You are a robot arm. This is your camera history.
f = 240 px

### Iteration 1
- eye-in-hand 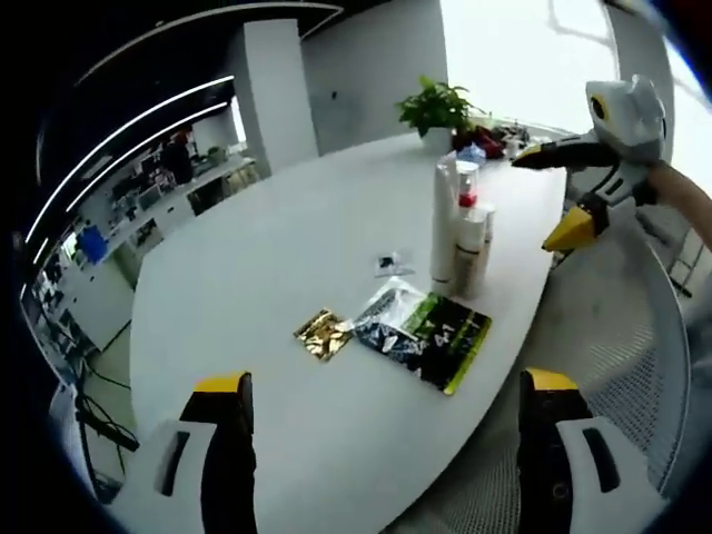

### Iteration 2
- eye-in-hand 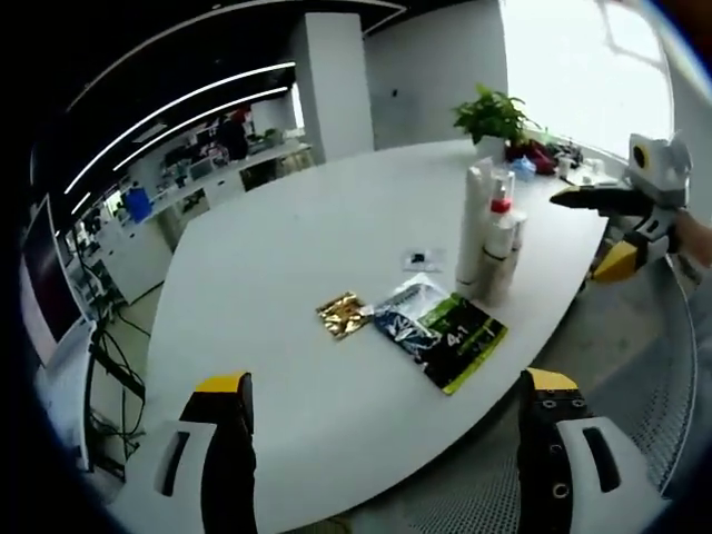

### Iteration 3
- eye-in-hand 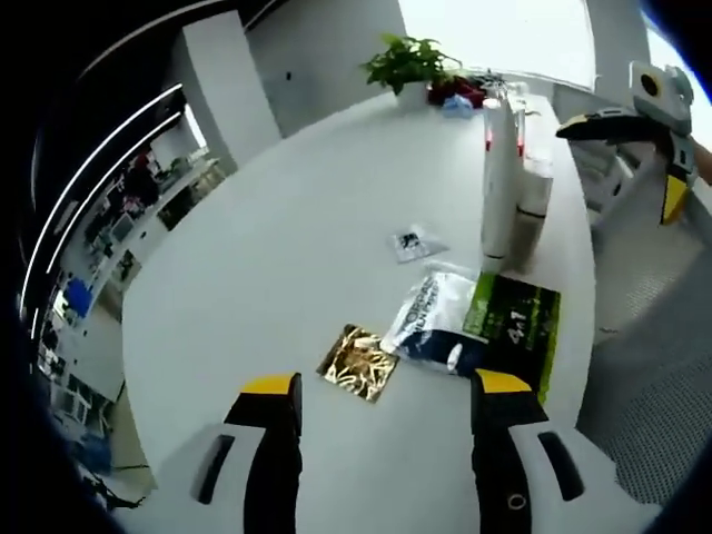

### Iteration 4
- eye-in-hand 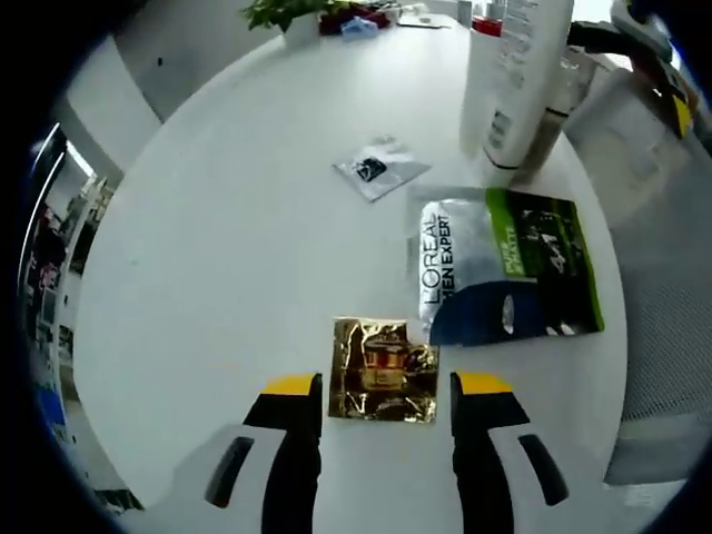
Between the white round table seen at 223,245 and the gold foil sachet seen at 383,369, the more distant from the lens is the white round table.
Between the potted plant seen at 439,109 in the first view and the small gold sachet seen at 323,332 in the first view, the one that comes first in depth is the small gold sachet.
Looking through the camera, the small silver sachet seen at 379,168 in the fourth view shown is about 7.4 in away.
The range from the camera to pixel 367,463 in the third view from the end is 6.6 in.
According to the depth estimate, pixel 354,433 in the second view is 7.6 in from the camera.
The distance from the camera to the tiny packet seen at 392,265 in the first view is 15.1 in.
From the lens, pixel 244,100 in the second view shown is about 129.9 in away.
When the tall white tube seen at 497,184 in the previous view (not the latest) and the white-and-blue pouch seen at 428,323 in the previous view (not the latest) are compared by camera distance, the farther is the white-and-blue pouch.
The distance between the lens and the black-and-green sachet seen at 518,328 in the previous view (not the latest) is 7.4 in.
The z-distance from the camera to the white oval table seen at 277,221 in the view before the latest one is 16.2 in.
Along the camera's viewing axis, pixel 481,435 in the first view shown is 7.0 in out.
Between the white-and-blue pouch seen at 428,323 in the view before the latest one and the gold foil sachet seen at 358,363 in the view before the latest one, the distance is 3.0 in.
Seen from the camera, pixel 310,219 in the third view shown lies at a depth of 15.1 in.
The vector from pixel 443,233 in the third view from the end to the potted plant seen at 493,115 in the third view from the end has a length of 29.8 in.
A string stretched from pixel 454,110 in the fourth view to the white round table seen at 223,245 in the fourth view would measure 11.2 in.
